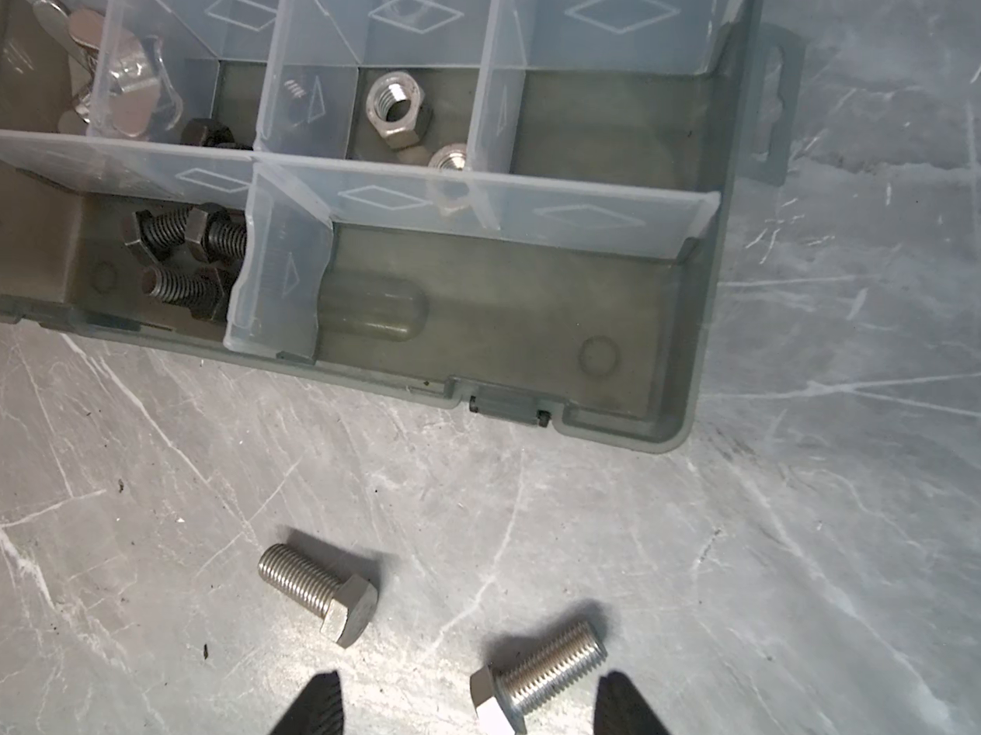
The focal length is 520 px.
**Which way in the image, up or down, should the robot move the dark grey plastic organiser case at (508, 285) to put it at the silver bolt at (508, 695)?
(a) up (b) down**
b

**Without moving the gripper, would the dark grey plastic organiser case at (508, 285) need to be moved left to get in line with it?
(a) No (b) Yes**
b

**To avoid a collision with the silver bolt, should the gripper sidestep left or right?
(a) left (b) right**
a

